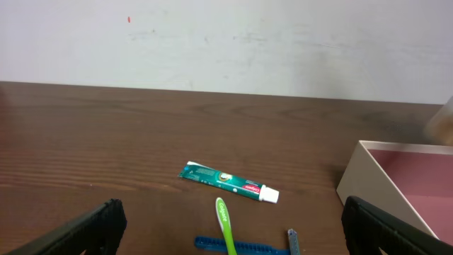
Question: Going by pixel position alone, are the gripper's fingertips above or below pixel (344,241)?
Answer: Above.

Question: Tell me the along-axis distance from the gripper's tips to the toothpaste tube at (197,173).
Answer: 0.200 m.

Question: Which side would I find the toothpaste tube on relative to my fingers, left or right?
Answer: Left.

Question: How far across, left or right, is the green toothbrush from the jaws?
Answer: Left: 0.008 m.

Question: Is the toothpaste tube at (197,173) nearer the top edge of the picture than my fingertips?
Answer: Yes.

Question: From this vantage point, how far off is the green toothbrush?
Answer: 0.280 m.

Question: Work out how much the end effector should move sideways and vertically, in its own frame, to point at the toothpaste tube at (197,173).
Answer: Left: 0.044 m, down: 0.133 m.

